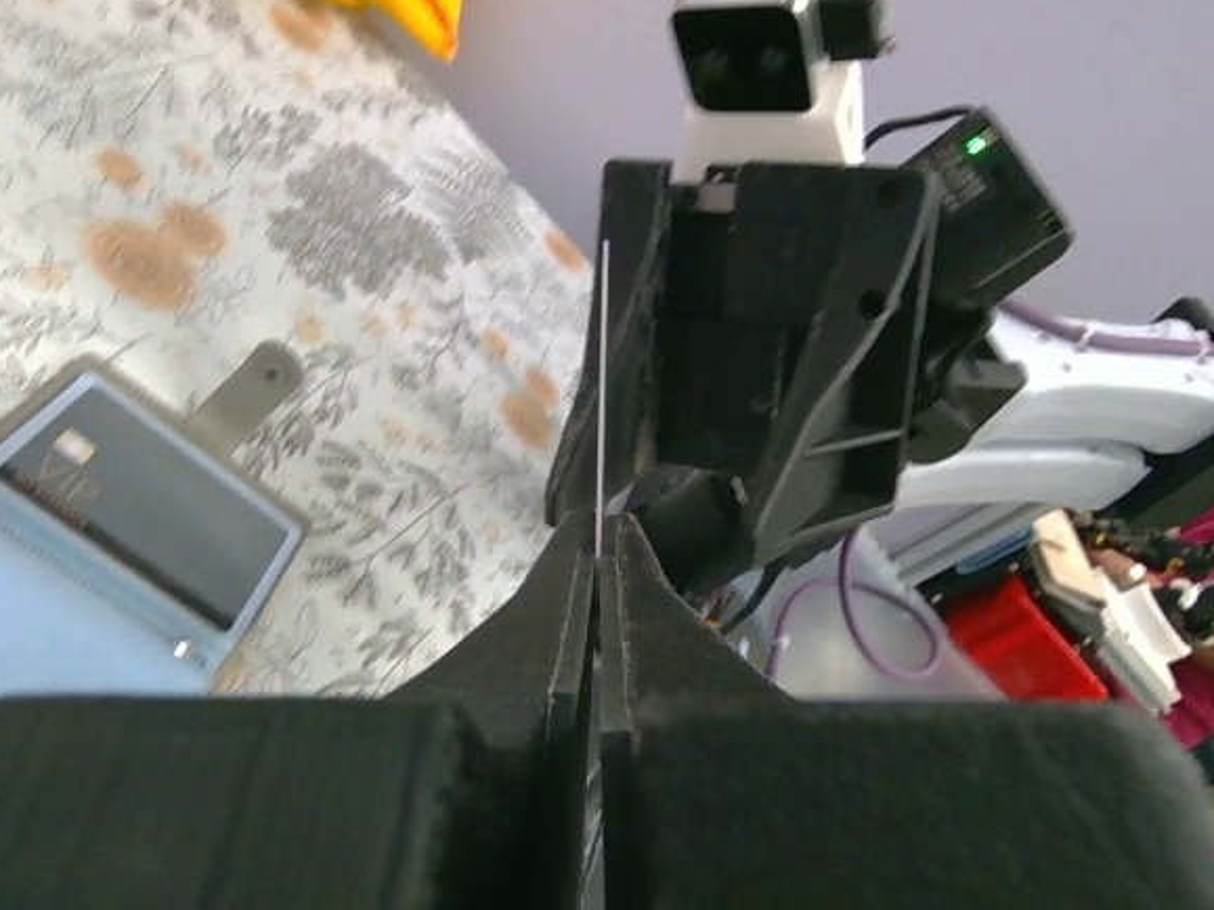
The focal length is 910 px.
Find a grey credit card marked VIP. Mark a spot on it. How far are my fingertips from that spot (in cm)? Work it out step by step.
Where the fingertips would meet: pixel (601, 531), depth ~ 14.9 cm
Grey credit card marked VIP: pixel (107, 474), depth ~ 29.6 cm
Ahead = object depth - fingertip depth = 29.6 - 14.9 = 14.7 cm
Right of the fingertips ~ -16.5 cm
Down from the fingertips ~ 0.0 cm
Distance = sqrt(ahead**2 + right**2 + down**2) = sqrt(14.7**2 + (-16.5)**2 + 0.0**2) = 22.1 cm
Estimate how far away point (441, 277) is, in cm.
54.7
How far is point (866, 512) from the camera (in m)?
0.258
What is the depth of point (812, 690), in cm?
58.3
